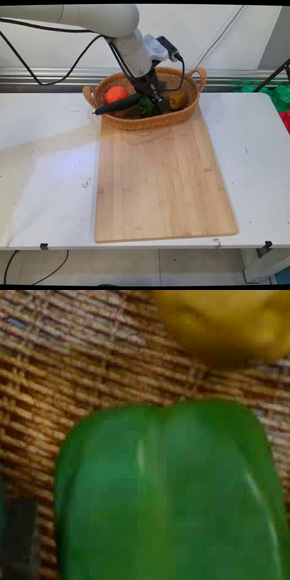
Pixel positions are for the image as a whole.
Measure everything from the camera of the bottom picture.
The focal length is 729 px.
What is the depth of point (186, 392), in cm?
25.1
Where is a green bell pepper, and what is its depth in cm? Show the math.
Pixel: (175, 512)
Edges: (57, 530), (286, 512)
Size in the image = √((286 - 57)² + (530 - 512)²) = 230 px
True size ≈ 6.1 cm
Depth = focal length · true size / size in the image = 729 · 6.1 / 230 = 19.3 cm
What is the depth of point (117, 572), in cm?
19.2
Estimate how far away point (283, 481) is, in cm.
24.4
